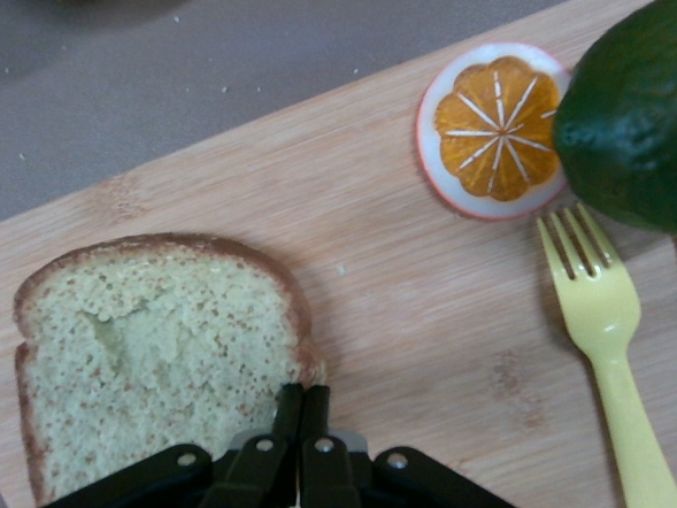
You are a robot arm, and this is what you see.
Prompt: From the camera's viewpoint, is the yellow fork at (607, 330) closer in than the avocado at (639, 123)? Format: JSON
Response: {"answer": false}

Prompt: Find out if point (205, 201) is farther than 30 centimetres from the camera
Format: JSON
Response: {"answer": false}

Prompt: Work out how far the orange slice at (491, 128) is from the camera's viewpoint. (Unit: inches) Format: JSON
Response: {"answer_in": 5.9}

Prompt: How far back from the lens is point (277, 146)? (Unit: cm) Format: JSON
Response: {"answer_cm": 15.9}

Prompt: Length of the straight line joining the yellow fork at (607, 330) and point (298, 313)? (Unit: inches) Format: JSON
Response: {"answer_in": 4.3}

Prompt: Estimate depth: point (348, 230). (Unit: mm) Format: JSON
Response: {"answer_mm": 162}

